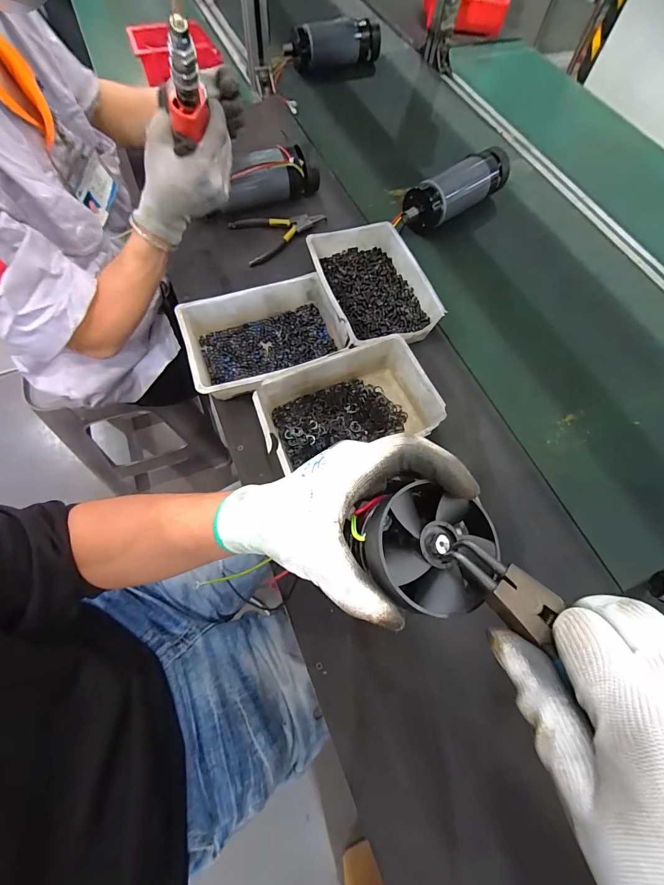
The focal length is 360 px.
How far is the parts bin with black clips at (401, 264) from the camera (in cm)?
53.8
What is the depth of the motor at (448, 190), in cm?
64.4
